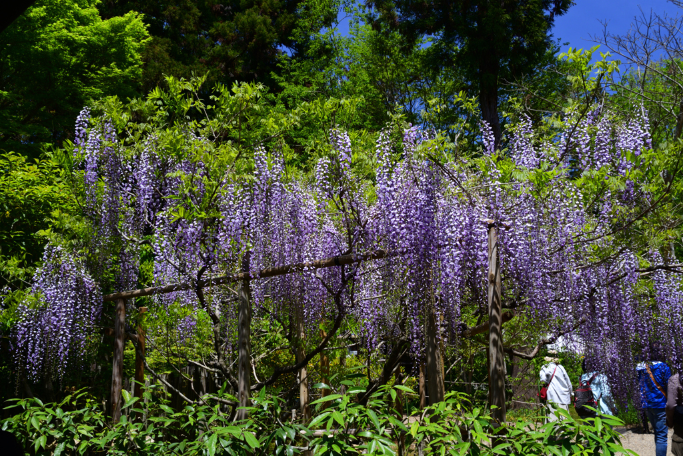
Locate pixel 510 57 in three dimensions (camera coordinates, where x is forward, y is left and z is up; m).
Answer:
(12.18, -4.19, 4.22)

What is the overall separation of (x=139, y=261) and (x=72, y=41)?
699 centimetres

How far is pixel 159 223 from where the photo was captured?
538cm

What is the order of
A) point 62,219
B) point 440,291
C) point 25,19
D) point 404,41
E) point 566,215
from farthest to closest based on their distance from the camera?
point 404,41 > point 25,19 > point 62,219 > point 566,215 > point 440,291

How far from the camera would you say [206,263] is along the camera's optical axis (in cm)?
466

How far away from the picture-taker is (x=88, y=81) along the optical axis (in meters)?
11.0

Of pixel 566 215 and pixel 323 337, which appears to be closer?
pixel 566 215

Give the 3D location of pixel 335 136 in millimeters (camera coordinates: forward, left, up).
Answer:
(4344, 56, 810)

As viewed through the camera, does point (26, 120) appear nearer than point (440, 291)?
No

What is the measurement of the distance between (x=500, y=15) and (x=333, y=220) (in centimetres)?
924

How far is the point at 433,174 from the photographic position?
3.91 metres

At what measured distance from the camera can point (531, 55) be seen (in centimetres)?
1215

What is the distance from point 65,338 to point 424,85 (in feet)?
44.1

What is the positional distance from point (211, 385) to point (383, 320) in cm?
643

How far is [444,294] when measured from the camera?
3.91 meters

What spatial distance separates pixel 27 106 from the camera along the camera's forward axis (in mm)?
10766

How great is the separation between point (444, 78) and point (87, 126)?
11.7 metres

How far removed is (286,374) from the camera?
24.9 ft

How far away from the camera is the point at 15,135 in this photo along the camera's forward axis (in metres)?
10.8

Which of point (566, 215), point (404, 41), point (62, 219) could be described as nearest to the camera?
point (566, 215)

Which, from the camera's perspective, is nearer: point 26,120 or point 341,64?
point 26,120

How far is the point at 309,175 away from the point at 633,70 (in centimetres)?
1114

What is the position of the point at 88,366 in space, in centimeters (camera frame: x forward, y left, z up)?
(777, 400, -219)
